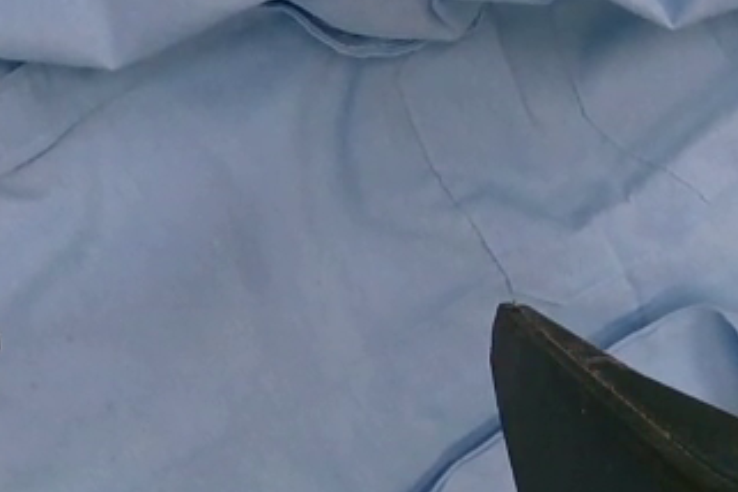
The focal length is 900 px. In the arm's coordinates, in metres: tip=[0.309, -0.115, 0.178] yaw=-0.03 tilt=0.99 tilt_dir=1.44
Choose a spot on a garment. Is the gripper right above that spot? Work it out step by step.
Garment: at (665, 63)
Where the gripper would land: (183, 316)
Error right in the image ≈ 0.175 m
Error up in the image ≈ 0.092 m
Image right, in the arm's axes = (cos(yaw), sin(yaw)) = (cos(-0.03), sin(-0.03)) = (1.000, -0.030)
Image up, in the arm's axes = (-sin(yaw), cos(yaw)) = (0.030, 1.000)
Move = error right × image right + error up × image up = 0.175 × (1.000, -0.030) + 0.092 × (0.030, 1.000) = (0.178, 0.087) m
Goal = tip + move = (0.309, -0.115) + (0.178, 0.087) = (0.487, -0.028) m
Length of the move = √(0.178² + 0.087²) = 0.198 m
Lined up (within 0.02 m)? 0.198 ≥ 0.02, so no
